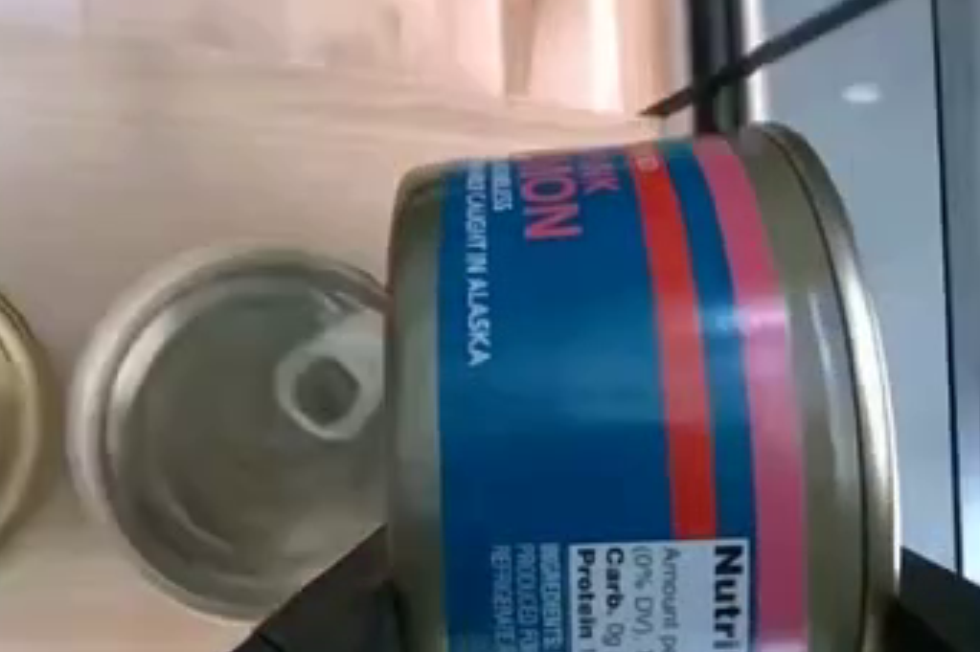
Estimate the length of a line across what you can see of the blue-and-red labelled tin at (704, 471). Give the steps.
True span ~ 4.4 cm
Edge pixels: (393, 478), (893, 467)
Span in the image = sqrt((893 - 393)**2 + (478 - 467)**2) = 500 px
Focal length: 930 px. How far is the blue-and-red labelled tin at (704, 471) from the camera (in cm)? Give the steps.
Distance = focal length * true span / span in the image = 930 * 4.4 / 500 = 8.2 cm
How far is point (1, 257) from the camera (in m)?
0.262
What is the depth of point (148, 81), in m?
0.284
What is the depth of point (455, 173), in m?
0.097
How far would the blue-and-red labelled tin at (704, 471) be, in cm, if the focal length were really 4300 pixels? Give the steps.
Distance = focal length * true span / span in the image = 4300 * 4.4 / 500 = 37.8 cm
